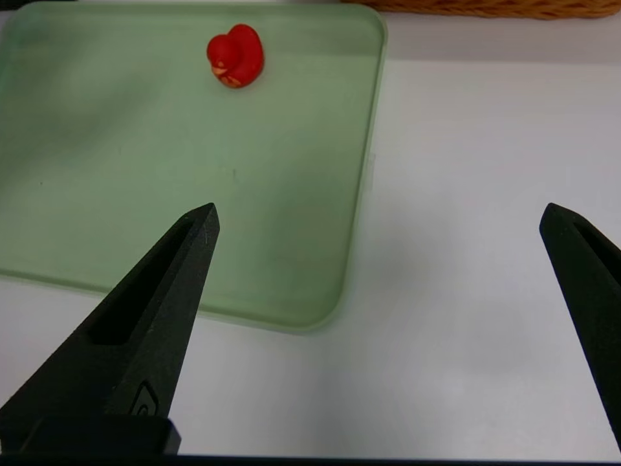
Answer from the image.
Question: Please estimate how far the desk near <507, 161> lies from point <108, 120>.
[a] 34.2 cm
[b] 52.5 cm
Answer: a

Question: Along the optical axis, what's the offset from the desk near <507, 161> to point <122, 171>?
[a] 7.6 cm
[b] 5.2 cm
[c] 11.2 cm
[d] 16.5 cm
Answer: a

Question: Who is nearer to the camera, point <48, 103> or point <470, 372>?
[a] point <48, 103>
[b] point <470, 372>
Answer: b

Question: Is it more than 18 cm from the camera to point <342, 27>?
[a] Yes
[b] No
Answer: a

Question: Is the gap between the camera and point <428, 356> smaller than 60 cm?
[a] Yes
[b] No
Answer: a

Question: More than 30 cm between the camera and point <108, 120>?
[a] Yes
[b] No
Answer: a

